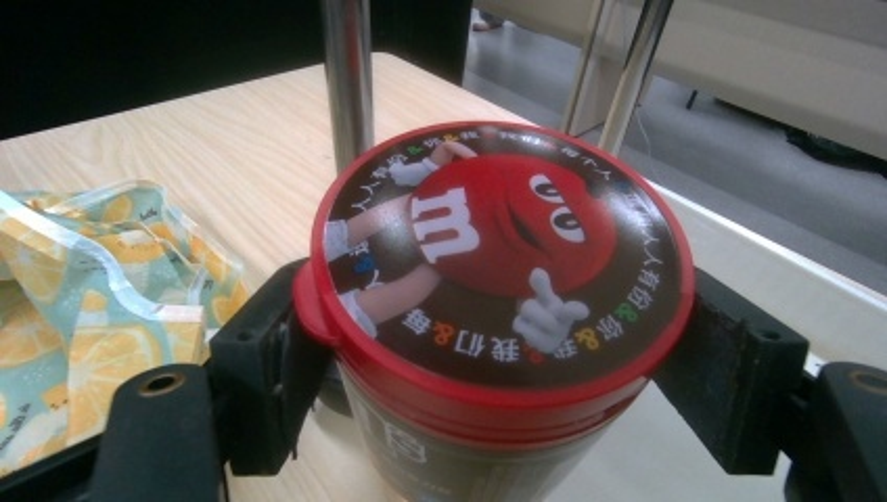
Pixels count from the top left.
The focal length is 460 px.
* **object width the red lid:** 6.1cm
